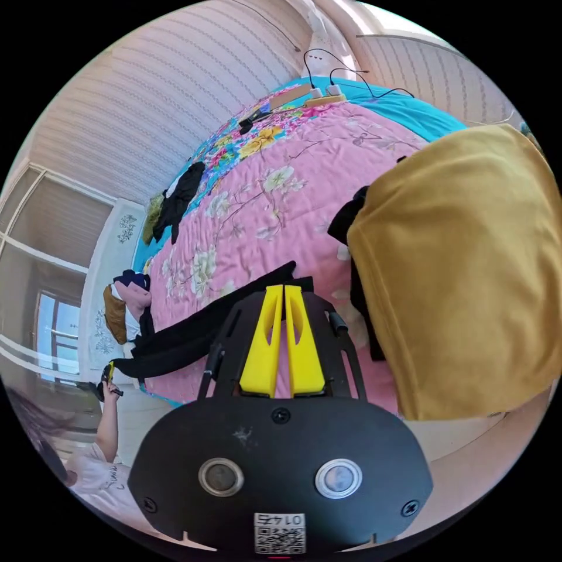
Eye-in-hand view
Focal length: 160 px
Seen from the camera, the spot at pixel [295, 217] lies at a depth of 30.0 centimetres.
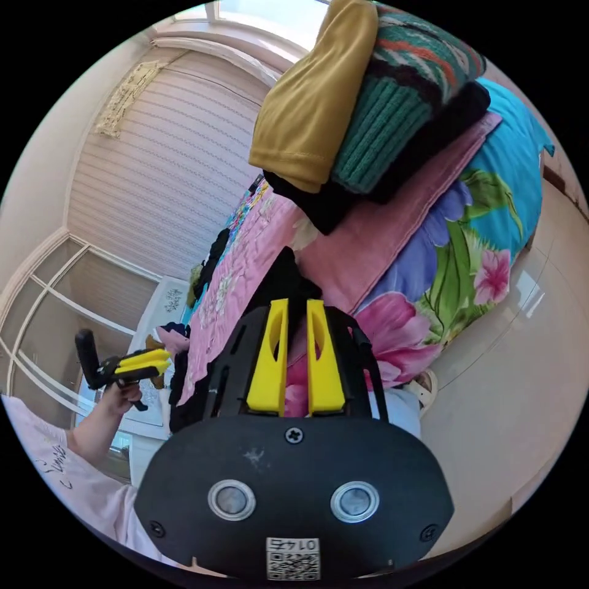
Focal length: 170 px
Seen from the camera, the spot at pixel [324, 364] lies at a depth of 7.4 centimetres.
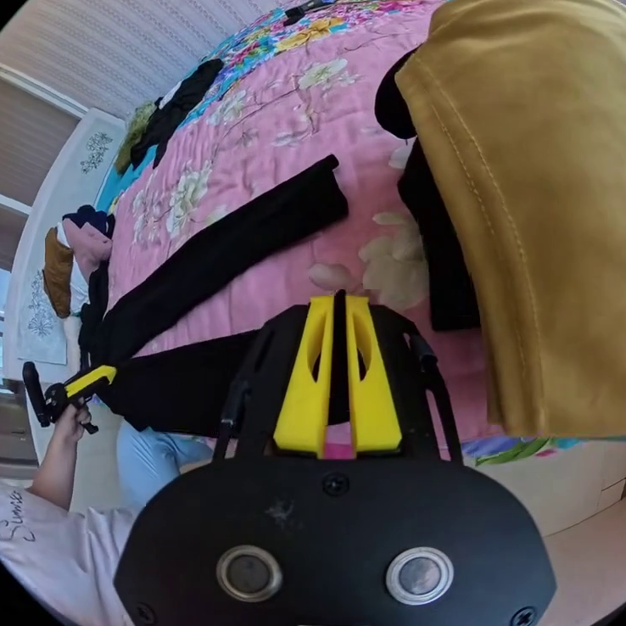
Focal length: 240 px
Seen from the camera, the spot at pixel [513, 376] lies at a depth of 6.5 centimetres.
